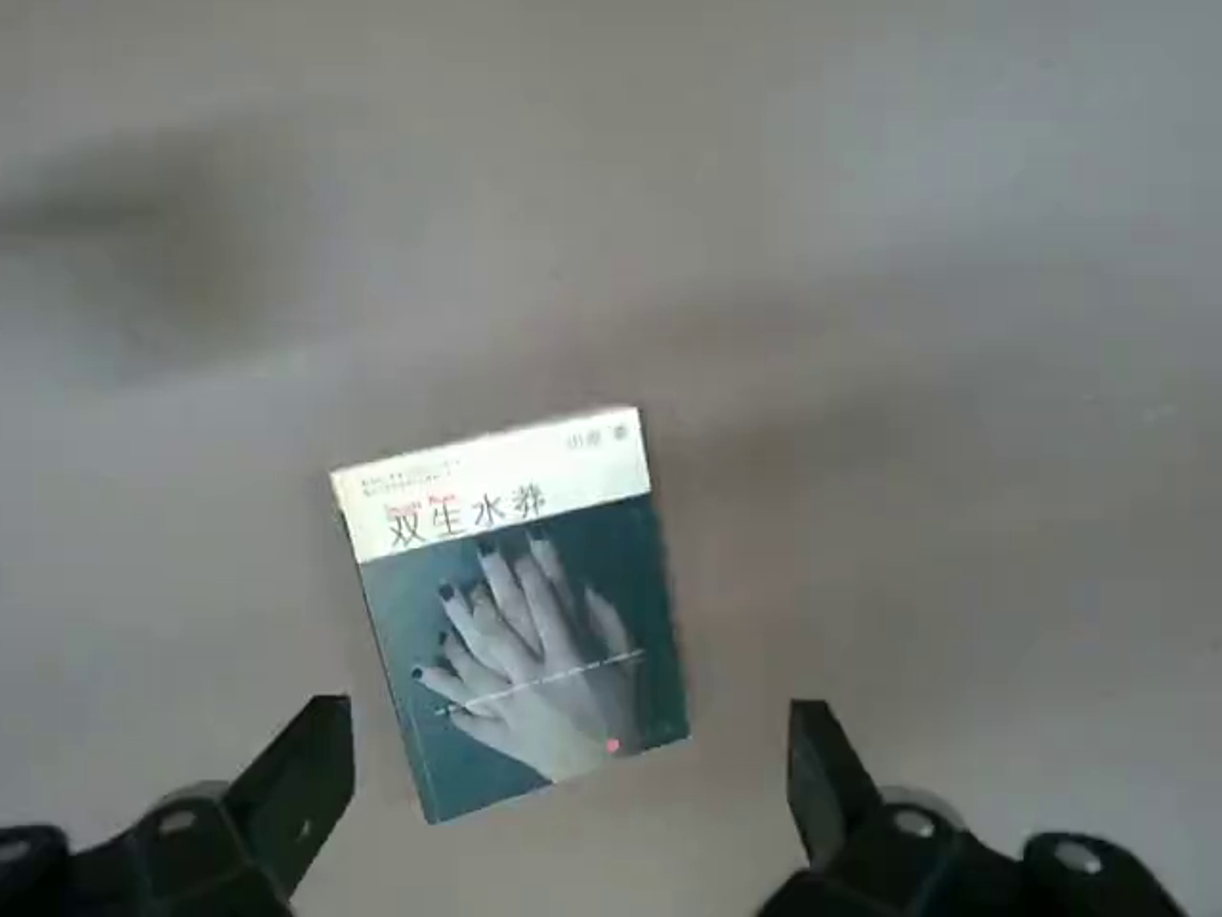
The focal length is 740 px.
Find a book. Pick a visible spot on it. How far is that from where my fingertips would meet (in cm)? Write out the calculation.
Where the fingertips would meet: at (575, 709), depth ≈ 15.6 cm
Book: at (510, 558), depth ≈ 41.2 cm
Forward = object depth − fingertip depth = 41.2 − 15.6 = 25.6 cm
Right of the fingertips ≈ -4.9 cm
Down from the fingertips ≈ -0.1 cm
Total distance = √(forward² + right² + down²) = √(25.6² + (-4.9)² + (-0.1)²) = 26.1 cm
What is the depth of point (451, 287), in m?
0.400
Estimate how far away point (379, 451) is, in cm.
41.5
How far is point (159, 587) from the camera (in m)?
0.414
